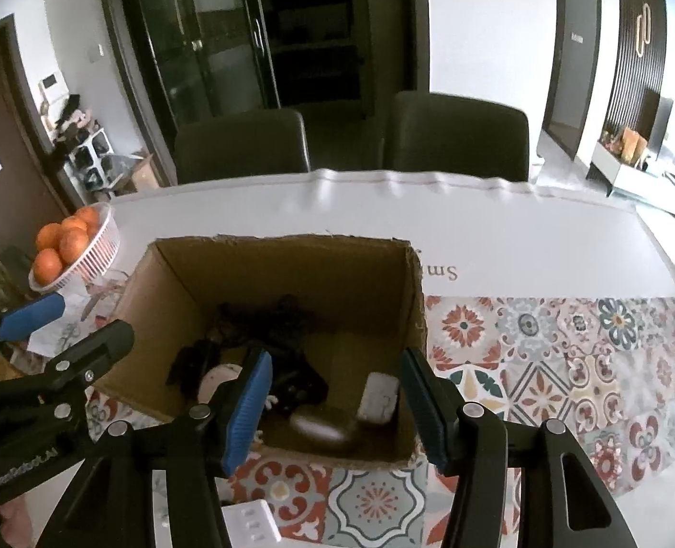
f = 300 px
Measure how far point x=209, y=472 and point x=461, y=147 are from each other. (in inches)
Approximately 30.1 inches.
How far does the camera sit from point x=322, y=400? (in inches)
Approximately 10.6 inches.
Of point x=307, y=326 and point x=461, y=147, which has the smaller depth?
Point x=307, y=326.
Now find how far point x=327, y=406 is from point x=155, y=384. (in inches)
Approximately 6.7 inches.
